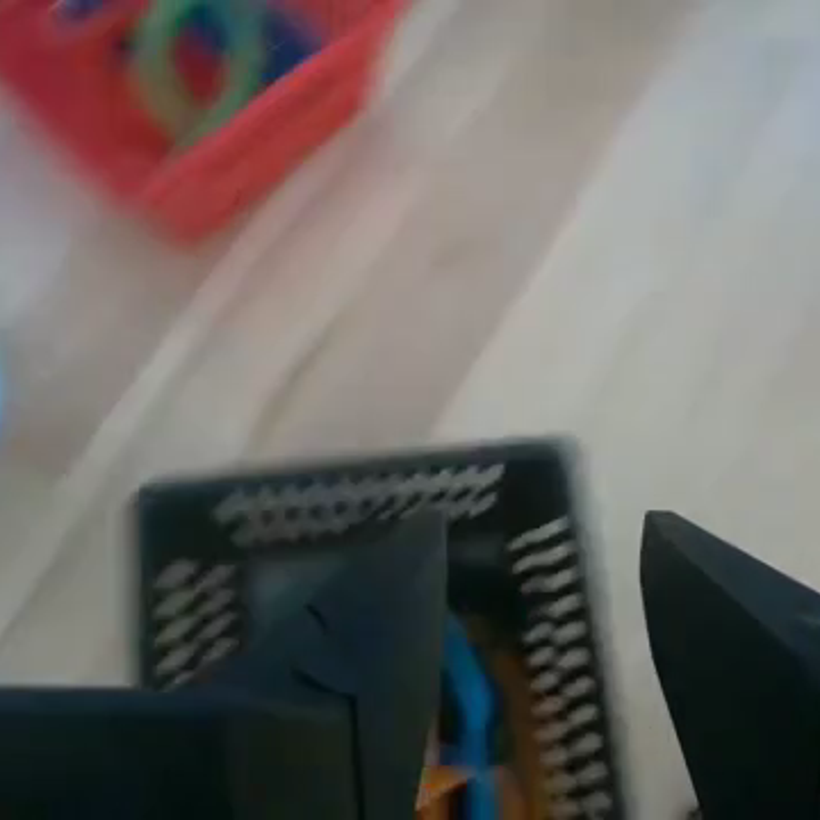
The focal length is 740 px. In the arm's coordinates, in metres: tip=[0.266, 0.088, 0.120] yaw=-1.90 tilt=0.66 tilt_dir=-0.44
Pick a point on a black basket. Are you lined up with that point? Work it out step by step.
Black basket: at (231, 527)
Going straight down, the gripper lands at: (472, 600)
Offset right in the image ≈ -0.069 m
Offset up in the image ≈ 0.018 m
Image right, in the arm's axes = (cos(yaw), sin(yaw)) = (cos(-1.90), sin(-1.90)) = (-0.323, -0.946)
Image up, in the arm's axes = (-sin(yaw), cos(yaw)) = (0.946, -0.323)
Move = offset right * image right + offset up * image up = -0.069 * (-0.323, -0.946) + 0.018 * (0.946, -0.323) = (0.039, 0.059) m
Goal = tip + move = (0.266, 0.088) + (0.039, 0.059) = (0.305, 0.147) m
Distance to move = sqrt(0.039^2 + 0.059^2) = 0.071 m
Lined up (within 0.02 m)? 0.071 >= 0.02, so no
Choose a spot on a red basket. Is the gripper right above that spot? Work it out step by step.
Red basket: at (53, 55)
Going straight down, the gripper lands at: (472, 600)
Offset right in the image ≈ -0.153 m
Offset up in the image ≈ 0.188 m
Image right, in the arm's axes = (cos(yaw), sin(yaw)) = (cos(-1.90), sin(-1.90)) = (-0.323, -0.946)
Image up, in the arm's axes = (-sin(yaw), cos(yaw)) = (0.946, -0.323)
Move = offset right * image right + offset up * image up = -0.153 * (-0.323, -0.946) + 0.188 * (0.946, -0.323) = (0.227, 0.084) m
Goal = tip + move = (0.266, 0.088) + (0.227, 0.084) = (0.493, 0.172) m
Distance to move = sqrt(0.227^2 + 0.084^2) = 0.242 m
Lined up (within 0.02 m)? 0.242 >= 0.02, so no
